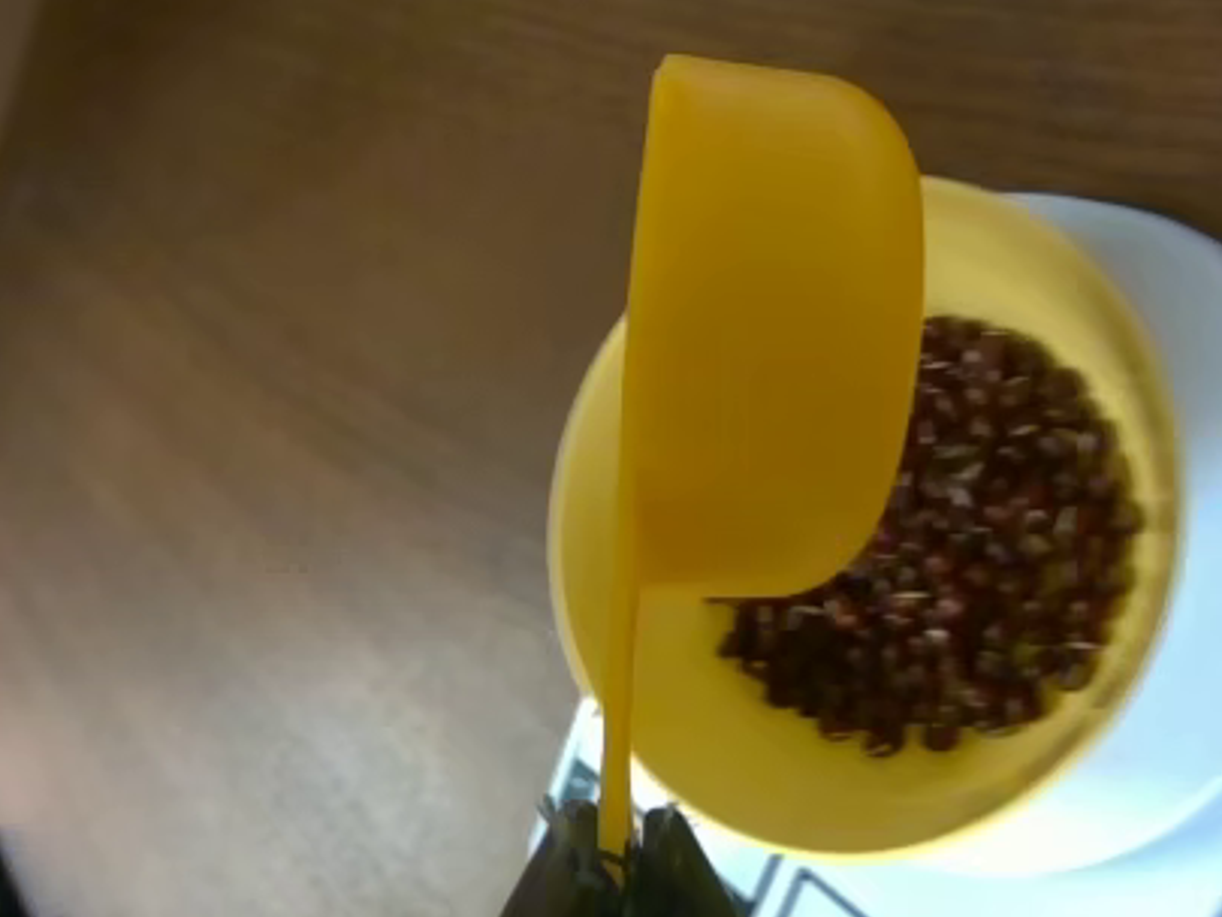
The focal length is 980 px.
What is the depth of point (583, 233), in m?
0.337
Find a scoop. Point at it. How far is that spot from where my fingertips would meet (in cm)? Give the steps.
Where the fingertips would meet: at (632, 856), depth ~ 9.5 cm
Scoop: at (779, 215), depth ~ 9.4 cm
Ahead = object depth - fingertip depth = 9.4 - 9.5 = -0.1 cm
Right of the fingertips ~ 1.4 cm
Down from the fingertips ~ -6.2 cm
Total distance = sqrt(ahead**2 + right**2 + down**2) = sqrt((-0.1)**2 + 1.4**2 + (-6.2)**2) = 6.4 cm
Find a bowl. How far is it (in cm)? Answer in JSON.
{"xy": [786, 785], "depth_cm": 18.7}
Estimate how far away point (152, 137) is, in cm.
56.7
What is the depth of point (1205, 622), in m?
0.171
